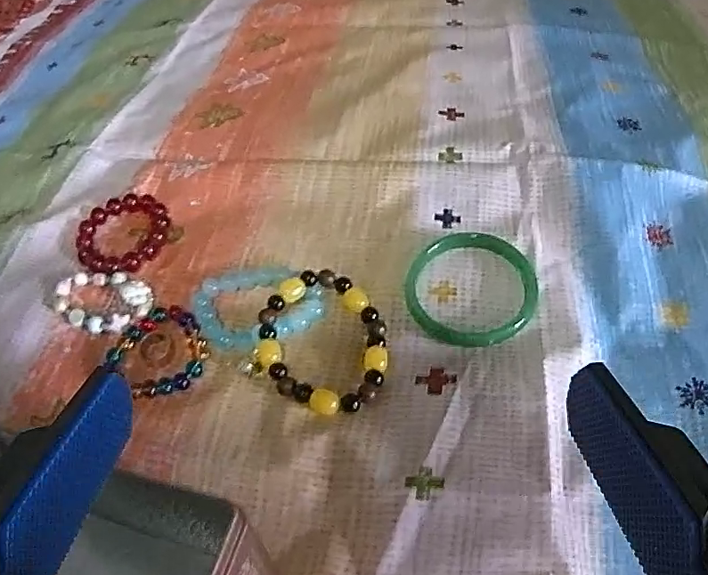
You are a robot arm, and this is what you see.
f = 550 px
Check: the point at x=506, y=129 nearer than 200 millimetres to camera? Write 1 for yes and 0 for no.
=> 0
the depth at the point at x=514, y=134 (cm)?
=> Roughly 37.9 centimetres.
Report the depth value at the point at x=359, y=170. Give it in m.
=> It's roughly 0.370 metres from the lens.
